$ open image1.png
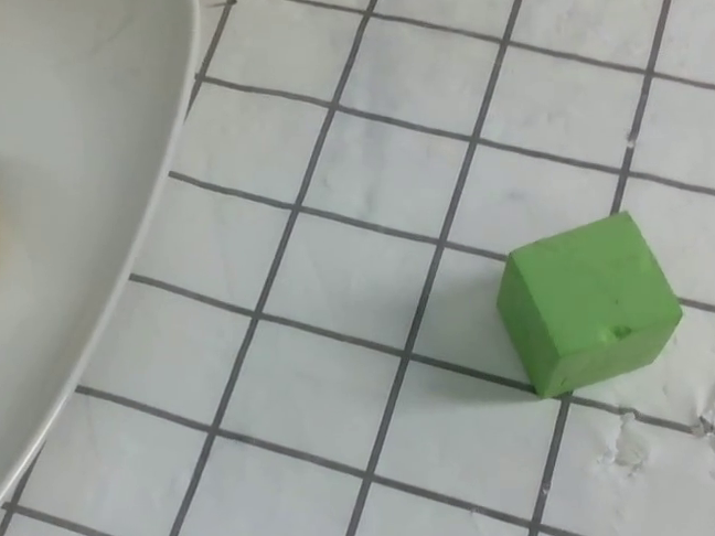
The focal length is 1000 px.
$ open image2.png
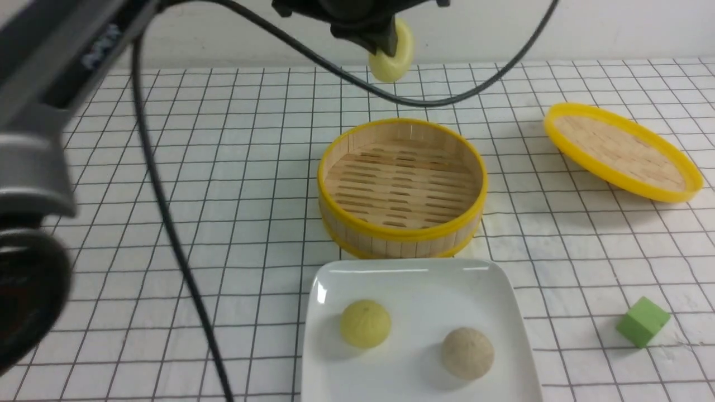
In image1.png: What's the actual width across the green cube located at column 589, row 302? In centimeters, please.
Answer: roughly 4.7 centimeters
